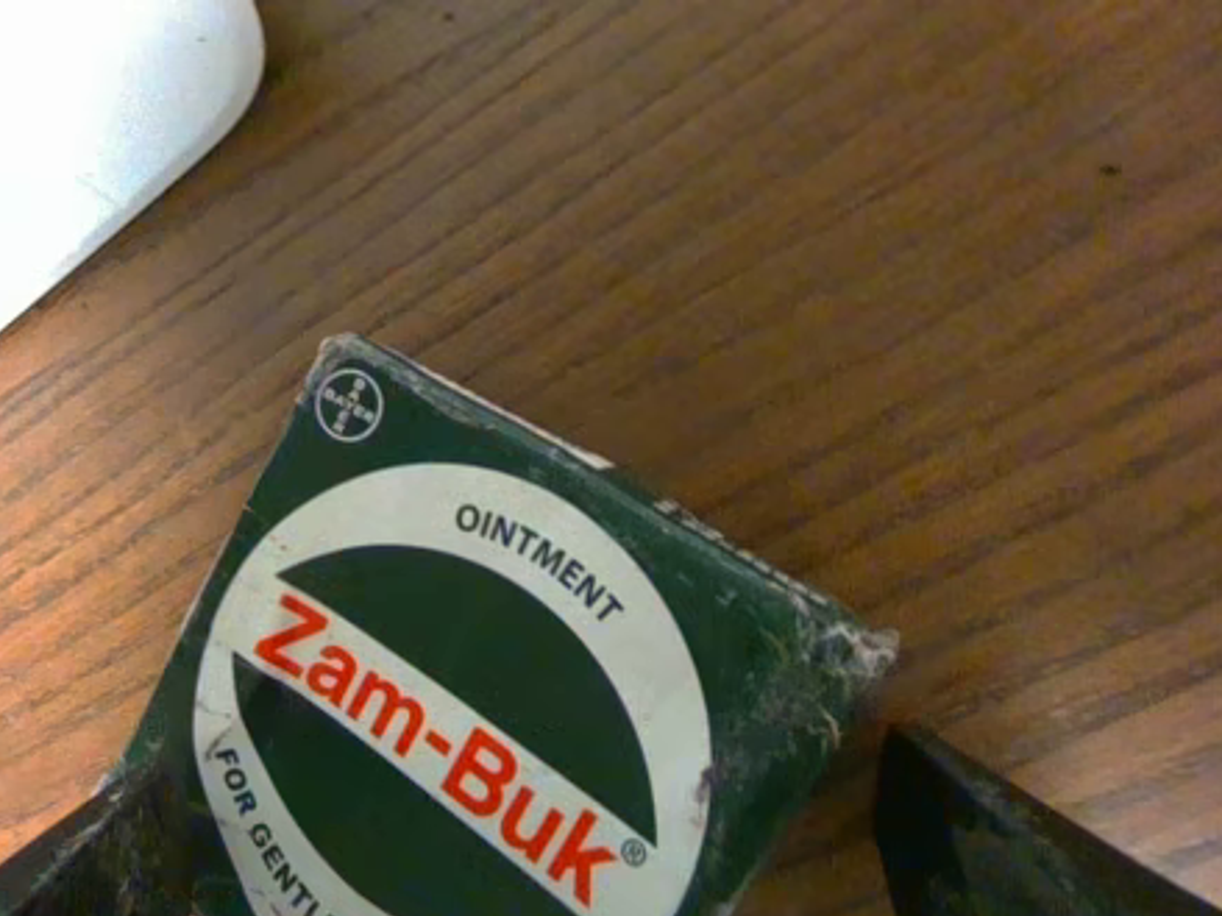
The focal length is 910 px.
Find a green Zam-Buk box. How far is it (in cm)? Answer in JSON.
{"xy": [516, 691], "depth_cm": 8.7}
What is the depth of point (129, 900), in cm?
7.7
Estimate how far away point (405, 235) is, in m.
0.12
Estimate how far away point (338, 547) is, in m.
0.10
